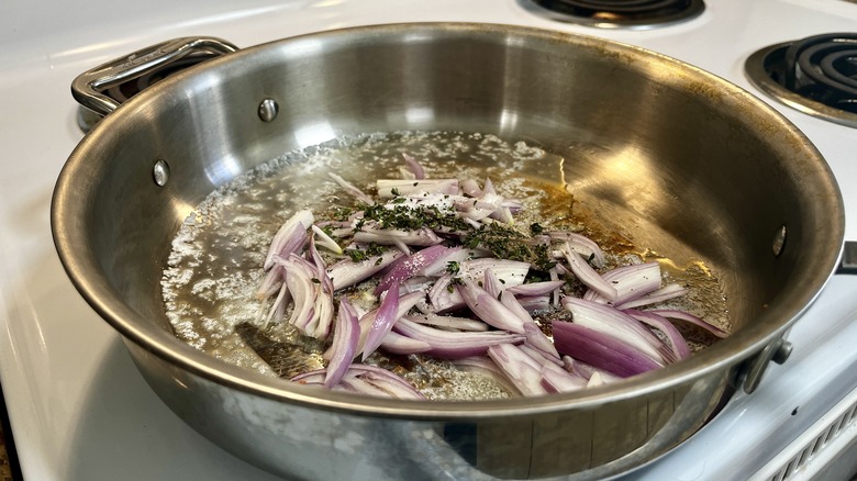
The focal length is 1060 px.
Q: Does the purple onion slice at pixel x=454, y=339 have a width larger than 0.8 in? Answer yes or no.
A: No
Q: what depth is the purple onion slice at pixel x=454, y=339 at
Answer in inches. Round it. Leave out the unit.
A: 14
